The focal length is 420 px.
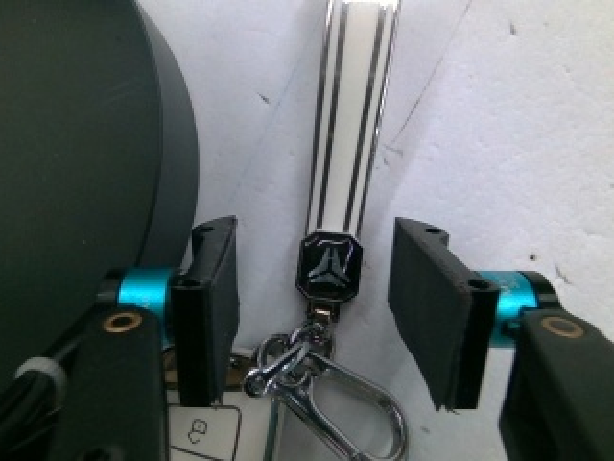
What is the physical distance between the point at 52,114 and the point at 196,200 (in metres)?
0.052

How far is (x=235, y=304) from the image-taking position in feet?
0.301

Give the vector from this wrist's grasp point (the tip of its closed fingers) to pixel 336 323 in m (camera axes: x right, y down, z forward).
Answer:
(0.007, 0.018, 0.002)

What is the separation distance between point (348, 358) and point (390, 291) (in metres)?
0.022

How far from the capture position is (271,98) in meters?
0.119

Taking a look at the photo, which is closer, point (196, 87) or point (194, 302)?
point (194, 302)

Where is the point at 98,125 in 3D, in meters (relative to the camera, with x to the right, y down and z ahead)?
(-0.062, -0.031, 0.119)

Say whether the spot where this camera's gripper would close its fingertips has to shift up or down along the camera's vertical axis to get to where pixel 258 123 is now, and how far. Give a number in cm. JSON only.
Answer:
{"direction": "up", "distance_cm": 3.8}

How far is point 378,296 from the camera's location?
11.7cm

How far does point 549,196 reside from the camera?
117mm

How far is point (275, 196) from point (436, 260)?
0.053 meters

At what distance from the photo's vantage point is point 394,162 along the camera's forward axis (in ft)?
0.387

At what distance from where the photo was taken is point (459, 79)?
0.387 ft

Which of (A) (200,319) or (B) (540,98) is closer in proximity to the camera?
(A) (200,319)

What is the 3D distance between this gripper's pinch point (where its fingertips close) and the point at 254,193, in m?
0.025

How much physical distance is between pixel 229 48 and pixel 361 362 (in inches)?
3.81

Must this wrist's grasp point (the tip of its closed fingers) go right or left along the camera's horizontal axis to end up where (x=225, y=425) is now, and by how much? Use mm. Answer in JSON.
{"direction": "left", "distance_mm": 21}

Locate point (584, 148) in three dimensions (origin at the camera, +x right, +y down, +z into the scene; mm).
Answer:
(74, -22, 117)

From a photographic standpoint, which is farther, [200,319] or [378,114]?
[378,114]

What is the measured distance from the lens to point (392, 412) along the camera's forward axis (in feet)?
0.379

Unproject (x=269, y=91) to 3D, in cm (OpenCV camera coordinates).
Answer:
(-1.1, -4.0, 11.9)

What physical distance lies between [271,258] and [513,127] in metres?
0.075

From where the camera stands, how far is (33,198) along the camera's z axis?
11.9 cm

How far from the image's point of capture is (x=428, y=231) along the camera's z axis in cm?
9.4
